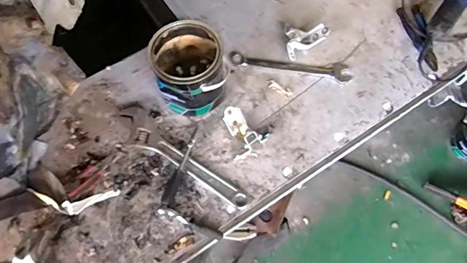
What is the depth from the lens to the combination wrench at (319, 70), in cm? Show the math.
Edges: (228, 55), (351, 75)
Physical span across the view ≈ 31.0 cm
Apparent span = sqrt((351 - 228)^2 + (75 - 55)^2) = 125 px
Focal length ≈ 400 px
Depth = focal length * physical span / apparent span = 400 * 31.0 / 125 = 99.2 cm
